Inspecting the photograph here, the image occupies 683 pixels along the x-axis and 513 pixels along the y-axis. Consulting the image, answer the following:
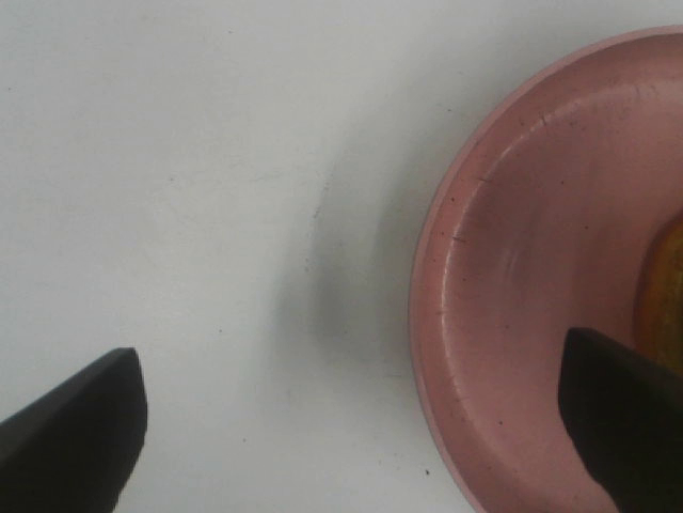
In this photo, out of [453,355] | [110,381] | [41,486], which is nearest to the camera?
[41,486]

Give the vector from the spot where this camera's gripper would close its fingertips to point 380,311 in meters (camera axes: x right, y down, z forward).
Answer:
(0.015, -0.001, 0.094)

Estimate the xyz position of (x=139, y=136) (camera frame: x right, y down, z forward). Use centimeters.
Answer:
(-7.9, -4.0, 21.1)

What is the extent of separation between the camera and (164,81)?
0.211 meters

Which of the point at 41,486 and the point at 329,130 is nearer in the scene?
the point at 41,486

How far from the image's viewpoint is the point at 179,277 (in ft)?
0.697

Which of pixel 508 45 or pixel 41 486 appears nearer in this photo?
pixel 41 486

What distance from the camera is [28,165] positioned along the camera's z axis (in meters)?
0.210

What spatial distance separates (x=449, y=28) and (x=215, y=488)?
20.6 centimetres

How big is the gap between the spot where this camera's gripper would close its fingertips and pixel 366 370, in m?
0.097

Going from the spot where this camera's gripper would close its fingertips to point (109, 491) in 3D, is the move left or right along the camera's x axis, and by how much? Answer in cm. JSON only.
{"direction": "left", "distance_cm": 4.7}

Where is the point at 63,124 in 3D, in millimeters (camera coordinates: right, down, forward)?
(-108, -44, 210)

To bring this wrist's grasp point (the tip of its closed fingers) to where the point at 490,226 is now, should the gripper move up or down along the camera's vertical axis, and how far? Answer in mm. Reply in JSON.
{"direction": "up", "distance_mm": 35}

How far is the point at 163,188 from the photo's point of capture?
211 millimetres

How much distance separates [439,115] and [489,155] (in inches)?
1.14

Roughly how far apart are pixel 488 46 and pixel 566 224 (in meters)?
0.077

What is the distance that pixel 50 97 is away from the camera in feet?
0.687

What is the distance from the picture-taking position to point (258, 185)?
0.696ft

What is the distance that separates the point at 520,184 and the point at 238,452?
0.153 metres

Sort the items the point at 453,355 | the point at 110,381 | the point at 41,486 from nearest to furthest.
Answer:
the point at 41,486 → the point at 110,381 → the point at 453,355

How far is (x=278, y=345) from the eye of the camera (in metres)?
0.214

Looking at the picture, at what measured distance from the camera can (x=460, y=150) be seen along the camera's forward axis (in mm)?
206

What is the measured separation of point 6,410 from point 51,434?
0.512 feet

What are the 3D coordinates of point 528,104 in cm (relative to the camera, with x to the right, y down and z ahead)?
(6.8, -4.8, 19.4)

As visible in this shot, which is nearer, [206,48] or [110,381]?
[110,381]

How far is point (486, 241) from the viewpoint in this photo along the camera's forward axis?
0.677 ft
